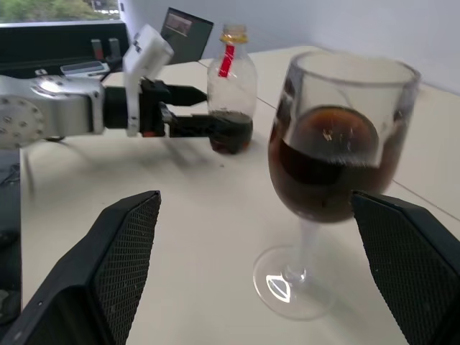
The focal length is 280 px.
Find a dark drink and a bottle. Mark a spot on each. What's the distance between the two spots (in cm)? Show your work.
Dark drink: at (232, 136), depth ≈ 37.3 cm
Bottle: at (232, 75), depth ≈ 33.9 cm
Gap across the image ≈ 6.9 cm
Depth gap = 37.3 − 33.9 = 3.4 cm
Straight-line distance = √(gap across the image² + depth gap²) = √(6.9² + 3.4²) = 7.7 cm
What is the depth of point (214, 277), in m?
0.239
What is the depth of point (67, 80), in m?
0.310
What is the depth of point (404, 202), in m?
0.081
